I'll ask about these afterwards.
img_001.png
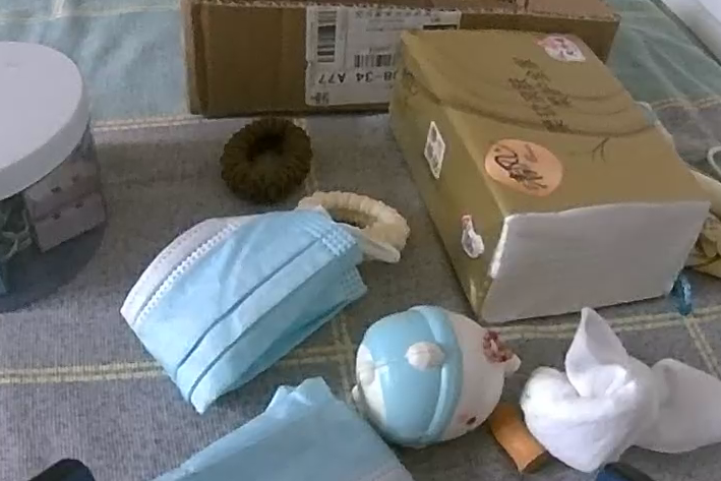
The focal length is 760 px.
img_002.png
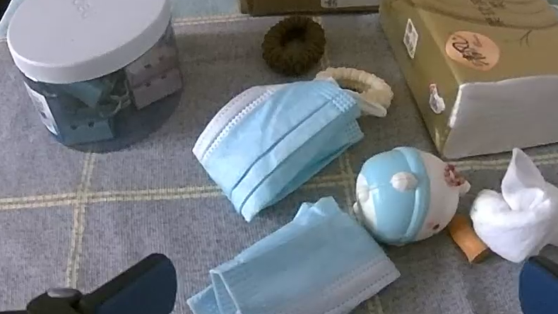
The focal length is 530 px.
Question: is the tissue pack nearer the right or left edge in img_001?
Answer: right

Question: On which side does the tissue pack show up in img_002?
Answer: right

